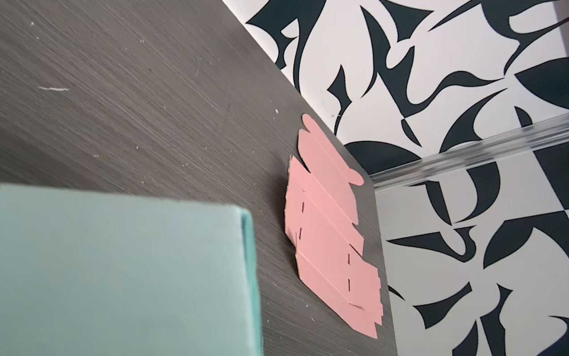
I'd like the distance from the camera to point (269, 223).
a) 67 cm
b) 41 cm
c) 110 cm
b
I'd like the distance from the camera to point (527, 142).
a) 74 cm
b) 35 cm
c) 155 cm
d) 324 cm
a
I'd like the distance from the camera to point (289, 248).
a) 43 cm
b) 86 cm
a
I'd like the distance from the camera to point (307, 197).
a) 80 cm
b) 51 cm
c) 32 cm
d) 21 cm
b
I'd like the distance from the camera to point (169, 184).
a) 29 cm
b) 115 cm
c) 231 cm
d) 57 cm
a
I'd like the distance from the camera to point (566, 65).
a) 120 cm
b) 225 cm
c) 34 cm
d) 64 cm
d
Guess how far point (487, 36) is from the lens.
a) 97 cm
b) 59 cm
b
